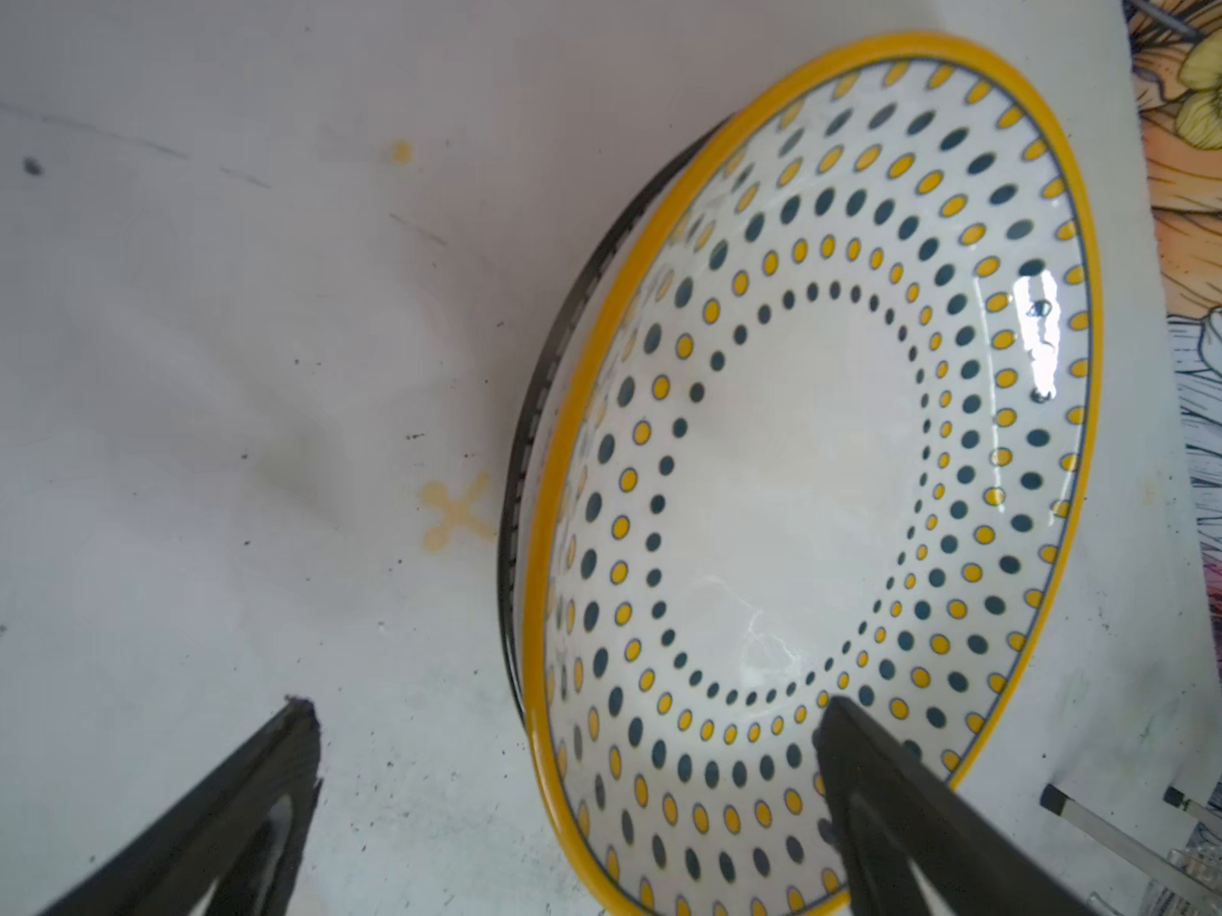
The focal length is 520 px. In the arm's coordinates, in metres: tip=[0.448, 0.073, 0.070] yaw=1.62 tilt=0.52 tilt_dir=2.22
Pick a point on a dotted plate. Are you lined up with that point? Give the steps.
Dotted plate: pixel (815, 466)
Going straight down, the gripper lands at: (478, 593)
Offset right in the picture: about 0.110 m
Offset up in the picture: about 0.026 m
Picture right, in the arm's axes = (cos(yaw), sin(yaw)) = (cos(1.62), sin(1.62)) = (-0.049, 0.999)
Picture up, in the arm's axes = (-sin(yaw), cos(yaw)) = (-0.999, -0.049)
Move = offset right * picture right + offset up * picture up = 0.110 * (-0.049, 0.999) + 0.026 * (-0.999, -0.049) = (-0.031, 0.109) m
New position = tip + move = (0.448, 0.073) + (-0.031, 0.109) = (0.417, 0.182) m
Distance to move = sqrt((-0.031)^2 + 0.109^2) = 0.113 m
Lined up (within 0.02 m)? 0.113 >= 0.02, so no
